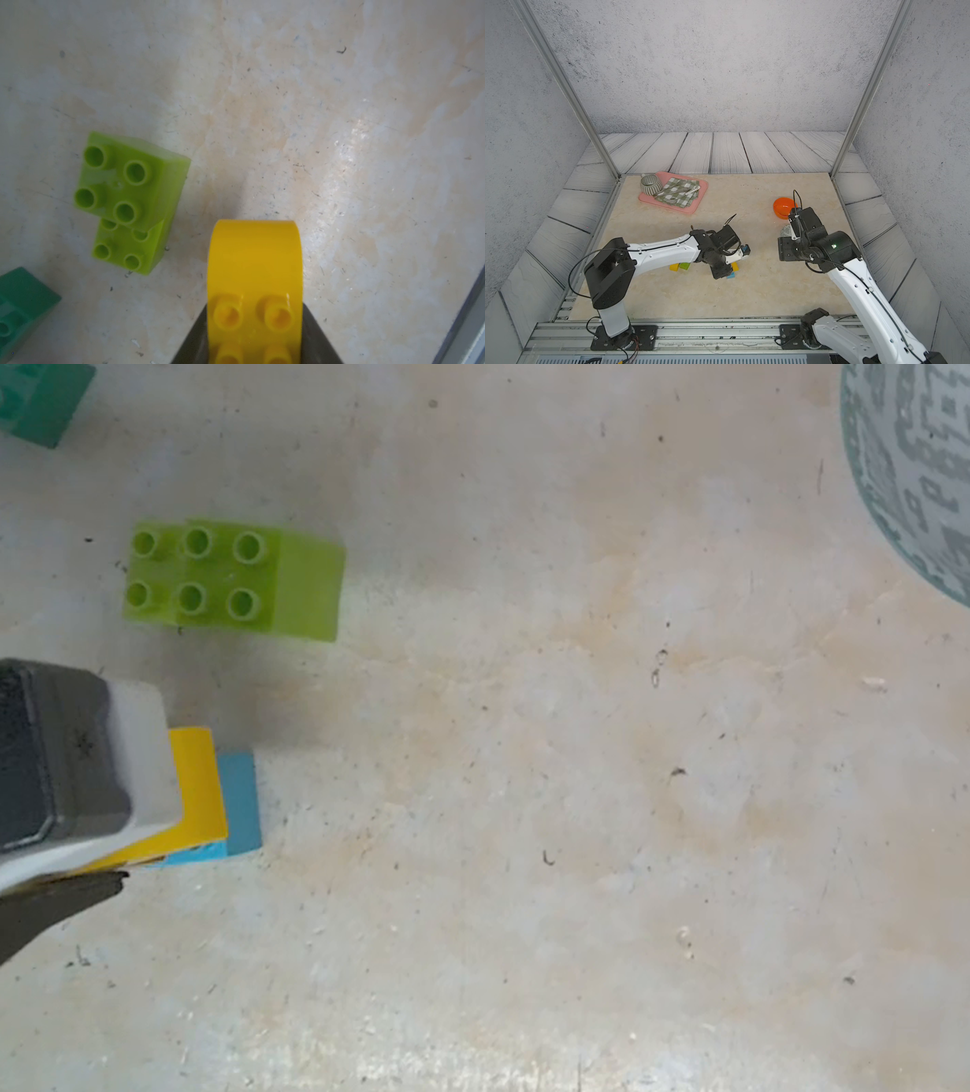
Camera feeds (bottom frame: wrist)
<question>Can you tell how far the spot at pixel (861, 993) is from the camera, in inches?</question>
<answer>11.1</answer>
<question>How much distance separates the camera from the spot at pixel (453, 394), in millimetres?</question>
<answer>318</answer>
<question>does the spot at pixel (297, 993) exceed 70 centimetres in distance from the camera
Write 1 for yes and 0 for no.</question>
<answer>0</answer>
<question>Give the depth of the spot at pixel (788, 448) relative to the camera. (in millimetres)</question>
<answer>279</answer>
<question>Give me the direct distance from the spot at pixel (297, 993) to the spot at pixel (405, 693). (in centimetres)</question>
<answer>9.9</answer>
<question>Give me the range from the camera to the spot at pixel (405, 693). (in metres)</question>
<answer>0.329</answer>
